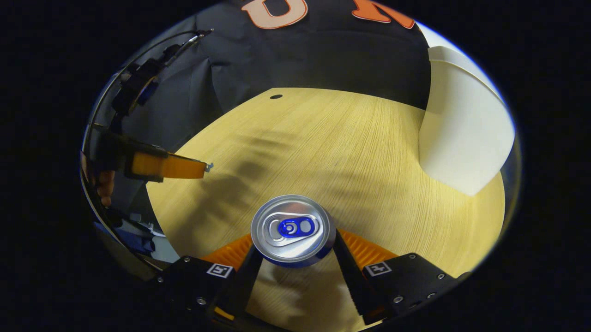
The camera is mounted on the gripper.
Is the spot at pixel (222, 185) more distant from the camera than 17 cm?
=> Yes.
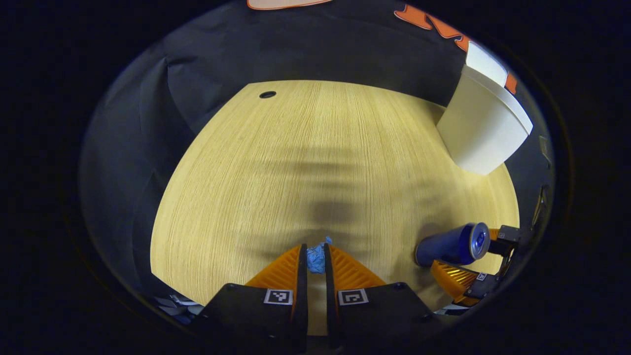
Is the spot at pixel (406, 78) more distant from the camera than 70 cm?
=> No.
